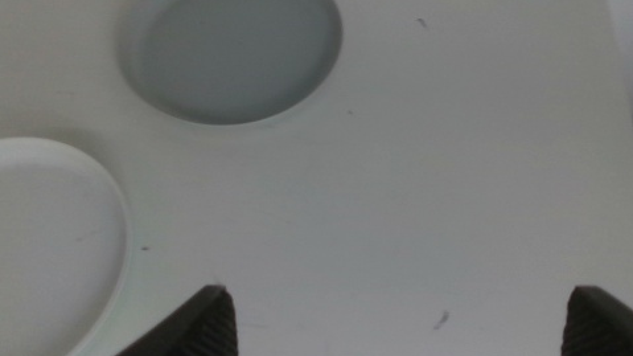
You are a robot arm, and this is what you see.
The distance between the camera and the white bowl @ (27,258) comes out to 16.4 inches.
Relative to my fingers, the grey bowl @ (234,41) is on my left.
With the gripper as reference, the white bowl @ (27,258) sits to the left.
